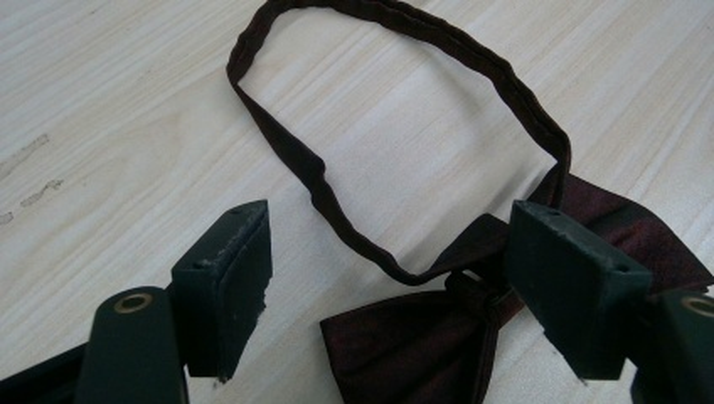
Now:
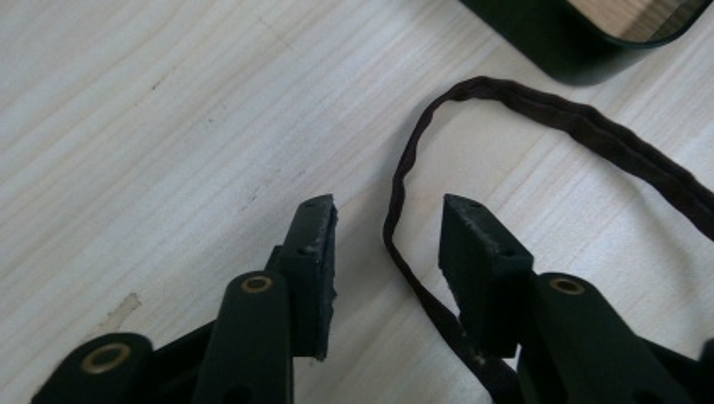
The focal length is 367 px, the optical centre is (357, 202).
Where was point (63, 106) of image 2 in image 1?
[20, 25]
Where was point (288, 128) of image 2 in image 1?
[178, 31]
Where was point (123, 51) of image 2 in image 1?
out of view
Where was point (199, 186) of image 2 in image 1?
[107, 67]
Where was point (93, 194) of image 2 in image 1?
[28, 75]
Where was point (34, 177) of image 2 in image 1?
out of view
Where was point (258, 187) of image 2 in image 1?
[150, 66]
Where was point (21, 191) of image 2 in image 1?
out of view
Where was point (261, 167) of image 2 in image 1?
[155, 54]
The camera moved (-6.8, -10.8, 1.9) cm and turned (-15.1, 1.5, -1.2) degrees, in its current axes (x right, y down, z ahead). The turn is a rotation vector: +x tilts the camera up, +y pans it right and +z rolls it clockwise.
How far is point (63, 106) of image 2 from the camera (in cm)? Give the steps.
Match in image 1: (20, 25)
Lens distortion: small
Corrected for the turn = (20, 25) rotated by (15.1, -1.5, 1.2) degrees = (-62, -133)
Disparity in y = -133 - 106 = -239 px
Pixels from centre = -133 - 202 = -335 px
Depth = (focal length * move down - pixels from centre * move ahead) / disparity = (367 * (-10.8) - (-335) * 1.9) / (-239) = (-3963.6 - (-636.5)) / (-239) = -3327.1 / (-239) = 13.9 cm
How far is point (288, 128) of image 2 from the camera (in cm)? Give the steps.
Match in image 1: (178, 31)
Lens distortion: small
Corrected for the turn = (178, 31) rotated by (15.1, -1.5, 1.2) degrees = (136, -116)
Disparity in y = -116 - 128 = -244 px
Pixels from centre = -116 - 202 = -318 px
Depth = (focal length * move down - pixels from centre * move ahead) / disparity = (367 * (-10.8) - (-318) * 1.9) / (-244) = (-3963.6 - (-604.2)) / (-244) = -3359.4 / (-244) = 13.8 cm
